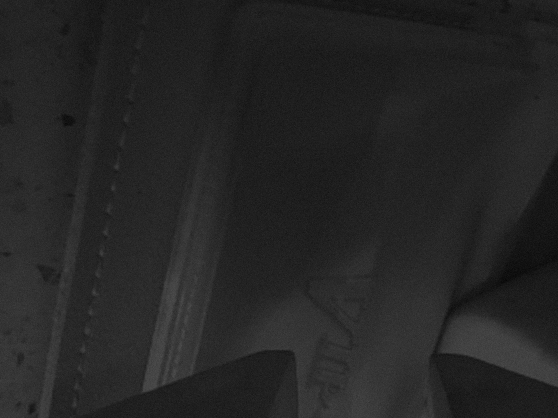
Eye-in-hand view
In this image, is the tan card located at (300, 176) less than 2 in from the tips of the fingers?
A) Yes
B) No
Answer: A
